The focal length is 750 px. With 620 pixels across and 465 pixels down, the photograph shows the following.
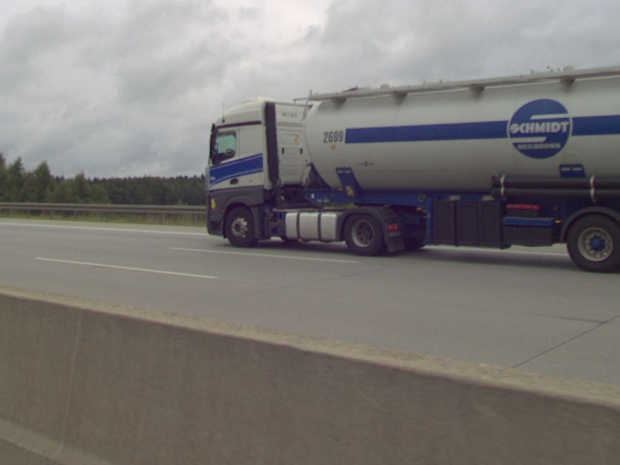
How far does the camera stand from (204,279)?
1340 cm

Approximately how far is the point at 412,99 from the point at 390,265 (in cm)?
367

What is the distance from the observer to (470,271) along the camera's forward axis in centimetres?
1446

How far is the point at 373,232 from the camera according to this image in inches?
667

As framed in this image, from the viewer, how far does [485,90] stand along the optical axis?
1540 centimetres

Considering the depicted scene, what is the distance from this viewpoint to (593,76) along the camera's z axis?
46.6 ft

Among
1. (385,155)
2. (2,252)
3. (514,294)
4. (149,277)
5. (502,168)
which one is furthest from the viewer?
(2,252)

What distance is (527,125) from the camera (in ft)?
47.8

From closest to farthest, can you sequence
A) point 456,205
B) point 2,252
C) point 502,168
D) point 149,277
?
point 149,277, point 502,168, point 456,205, point 2,252

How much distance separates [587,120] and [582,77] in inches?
37.6

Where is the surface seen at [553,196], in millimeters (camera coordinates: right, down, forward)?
(4713, -686, 14807)

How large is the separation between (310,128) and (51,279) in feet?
23.2

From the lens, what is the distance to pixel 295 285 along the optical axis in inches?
496

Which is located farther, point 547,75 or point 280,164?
point 280,164

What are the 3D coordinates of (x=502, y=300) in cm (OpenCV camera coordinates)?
(274, 93, 1093)

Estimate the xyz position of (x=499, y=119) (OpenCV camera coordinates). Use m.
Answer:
(3.76, -2.18, 14.92)

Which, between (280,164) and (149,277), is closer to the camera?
(149,277)

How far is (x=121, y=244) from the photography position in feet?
71.3

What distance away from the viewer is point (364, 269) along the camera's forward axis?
14.9 m

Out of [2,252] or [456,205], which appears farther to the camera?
[2,252]

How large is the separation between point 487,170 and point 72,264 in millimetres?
9106

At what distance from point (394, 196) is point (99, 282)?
23.0 ft

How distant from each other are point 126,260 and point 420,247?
6.71 meters
